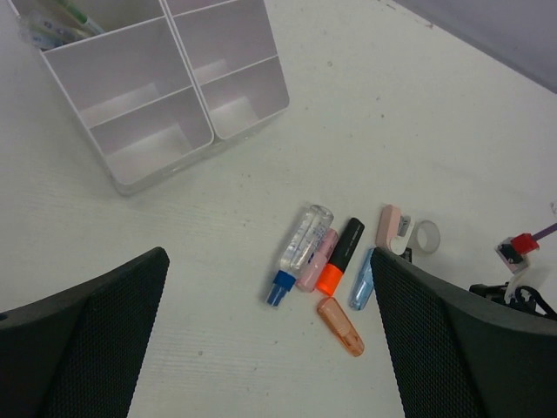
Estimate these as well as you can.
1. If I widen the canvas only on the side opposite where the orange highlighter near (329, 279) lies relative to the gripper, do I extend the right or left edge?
left
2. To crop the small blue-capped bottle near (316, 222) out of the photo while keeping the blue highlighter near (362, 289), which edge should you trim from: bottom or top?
top
